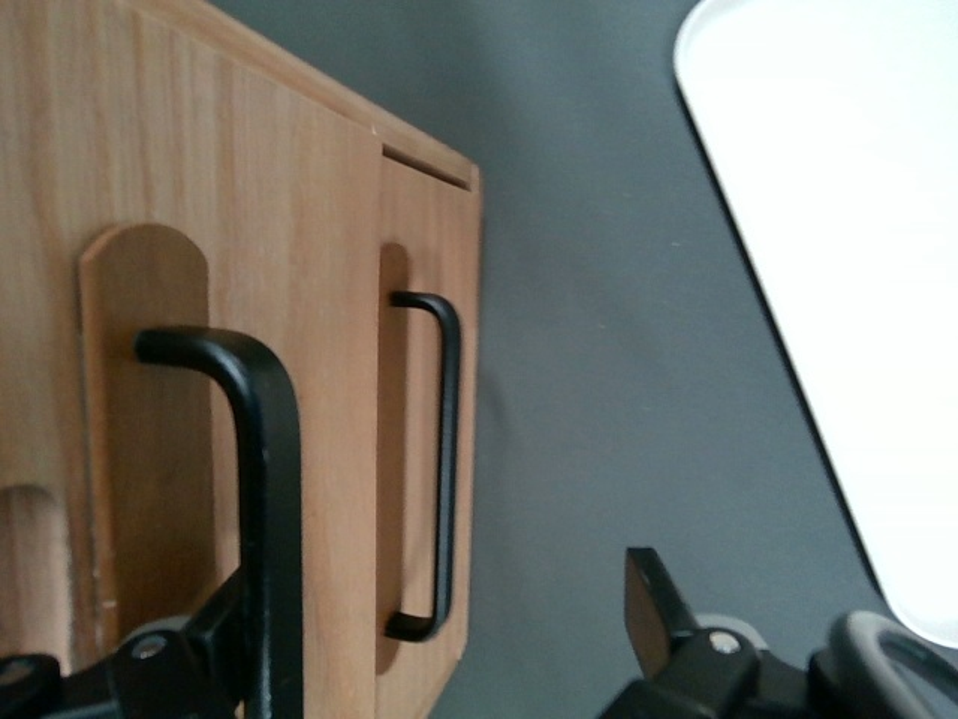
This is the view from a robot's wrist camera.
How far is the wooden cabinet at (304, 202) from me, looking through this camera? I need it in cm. 19.1 cm
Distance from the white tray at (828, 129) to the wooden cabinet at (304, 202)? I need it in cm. 28.3 cm
